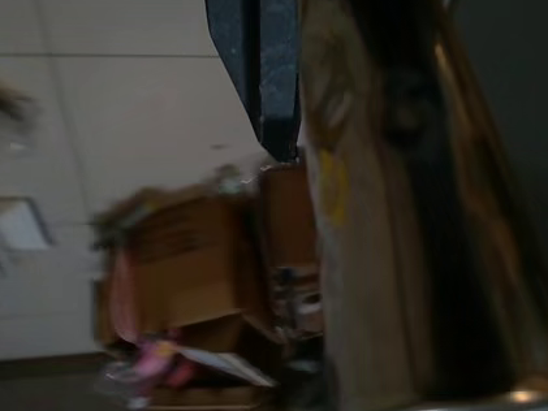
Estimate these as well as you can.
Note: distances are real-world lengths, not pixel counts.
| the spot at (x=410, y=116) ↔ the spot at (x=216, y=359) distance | 111 centimetres |
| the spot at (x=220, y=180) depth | 118 centimetres |
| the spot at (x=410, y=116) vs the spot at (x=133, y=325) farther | The spot at (x=133, y=325) |
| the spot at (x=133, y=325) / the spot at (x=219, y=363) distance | 21 centimetres |
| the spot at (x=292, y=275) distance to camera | 109 centimetres |
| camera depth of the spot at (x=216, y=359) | 111 centimetres |
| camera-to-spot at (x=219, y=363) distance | 113 centimetres |
